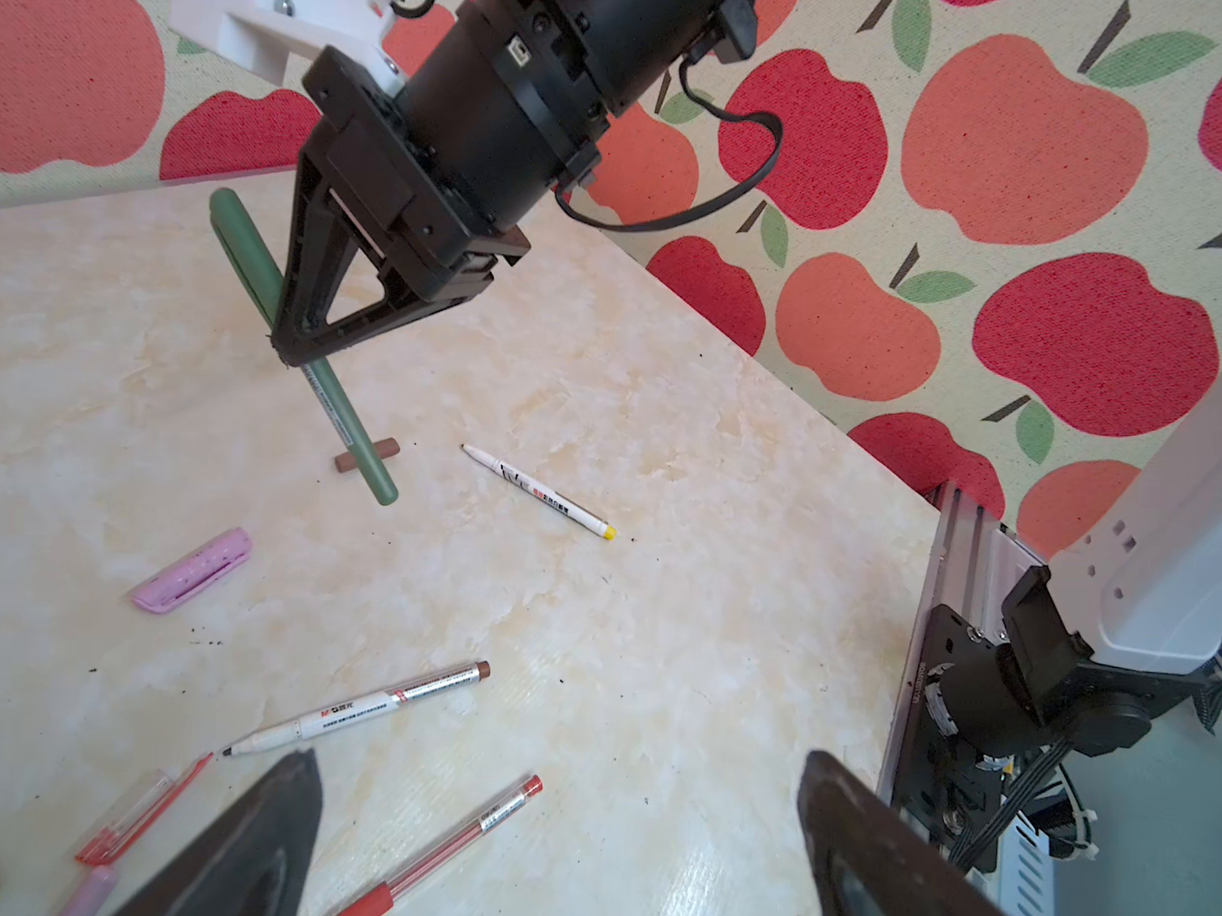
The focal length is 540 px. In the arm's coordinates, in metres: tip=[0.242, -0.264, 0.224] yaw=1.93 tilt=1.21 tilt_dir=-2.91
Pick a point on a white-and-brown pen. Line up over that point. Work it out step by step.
White-and-brown pen: at (355, 713)
Spot straight below the gripper: (404, 909)
Gap right in the image: about -0.039 m
Gap up in the image: about 0.073 m
Image right, in the arm's axes = (cos(yaw), sin(yaw)) = (cos(1.93), sin(1.93)) = (-0.352, 0.936)
Image up, in the arm's axes = (-sin(yaw), cos(yaw)) = (-0.936, -0.352)
Move = gap right * image right + gap up * image up = -0.039 * (-0.352, 0.936) + 0.073 * (-0.936, -0.352) = (-0.055, -0.062) m
New position = tip + move = (0.242, -0.264) + (-0.055, -0.062) = (0.187, -0.326) m
Distance to move = sqrt((-0.055)^2 + (-0.062)^2) = 0.083 m
Lined up already (within 0.02 m)? 0.083 >= 0.02, so no
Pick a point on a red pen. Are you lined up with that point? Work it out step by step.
Red pen: at (432, 866)
Spot straight below the gripper: (404, 909)
Gap right in the image: about 0.010 m
Gap up in the image: about 0.015 m
Image right, in the arm's axes = (cos(yaw), sin(yaw)) = (cos(1.93), sin(1.93)) = (-0.352, 0.936)
Image up, in the arm's axes = (-sin(yaw), cos(yaw)) = (-0.936, -0.352)
Move = gap right * image right + gap up * image up = 0.010 * (-0.352, 0.936) + 0.015 * (-0.936, -0.352) = (-0.018, 0.004) m
New position = tip + move = (0.242, -0.264) + (-0.018, 0.004) = (0.224, -0.260) m
Distance to move = sqrt((-0.018)^2 + 0.004^2) = 0.018 m
Lined up (within 0.02 m)? 0.018 < 0.02, so yes
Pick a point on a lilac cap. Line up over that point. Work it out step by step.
Lilac cap: at (193, 570)
Spot straight below the gripper: (404, 909)
Gap right in the image: about -0.134 m
Gap up in the image: about 0.132 m
Image right, in the arm's axes = (cos(yaw), sin(yaw)) = (cos(1.93), sin(1.93)) = (-0.352, 0.936)
Image up, in the arm's axes = (-sin(yaw), cos(yaw)) = (-0.936, -0.352)
Move = gap right * image right + gap up * image up = -0.134 * (-0.352, 0.936) + 0.132 * (-0.936, -0.352) = (-0.076, -0.172) m
New position = tip + move = (0.242, -0.264) + (-0.076, -0.172) = (0.166, -0.436) m
Distance to move = sqrt((-0.076)^2 + (-0.172)^2) = 0.188 m
Lined up already (within 0.02 m)? 0.188 >= 0.02, so no
